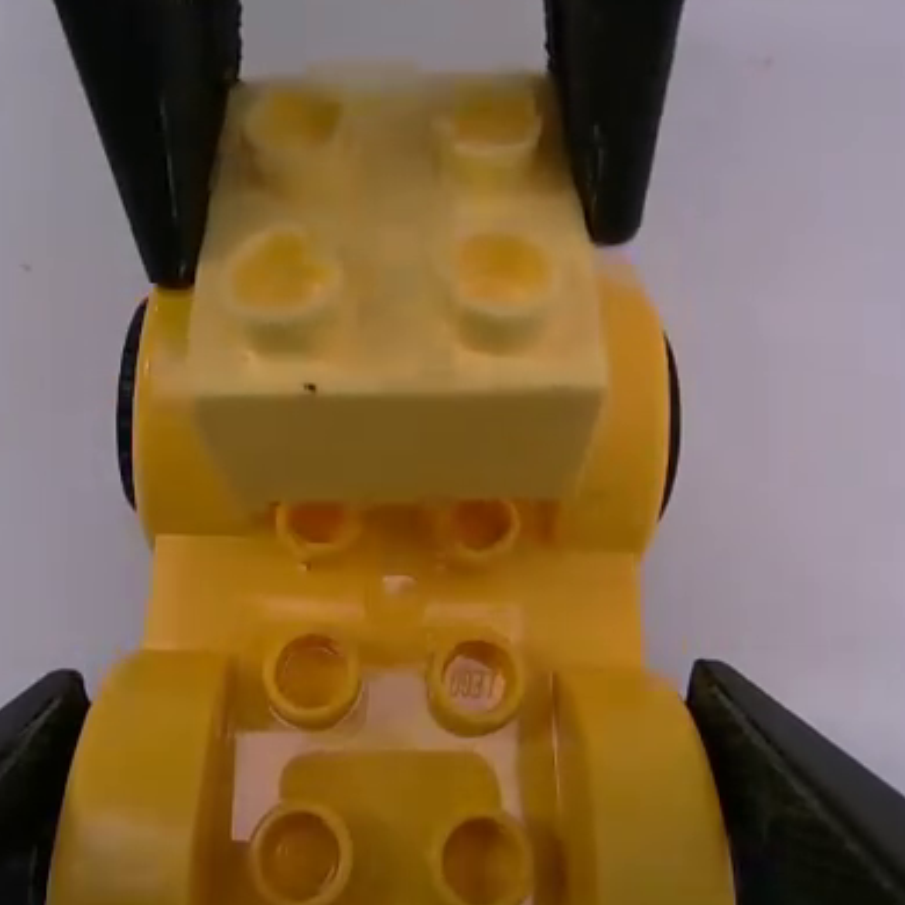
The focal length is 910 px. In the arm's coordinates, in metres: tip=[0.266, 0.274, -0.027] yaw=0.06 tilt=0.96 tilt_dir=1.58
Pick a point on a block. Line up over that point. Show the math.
Block: pixel (397, 330)
Where the gripper would land: (390, 720)
Error right in the picture ≈ -0.002 m
Error up in the picture ≈ 0.023 m
Picture right, in the arm's axes = (cos(yaw), sin(yaw)) = (cos(0.06), sin(0.06)) = (0.998, 0.060)
Picture up, in the arm's axes = (-sin(yaw), cos(yaw)) = (-0.060, 0.998)
Move = error right · picture right + error up · picture up = -0.002 · (0.998, 0.060) + 0.023 · (-0.060, 0.998) = (-0.003, 0.023) m
Target = tip + move = (0.266, 0.274) + (-0.003, 0.023) = (0.263, 0.297) m
Distance to move = √((-0.003)² + 0.023²) = 0.023 m
Already lined up (within 0.02 m)? 0.023 ≥ 0.02, so no
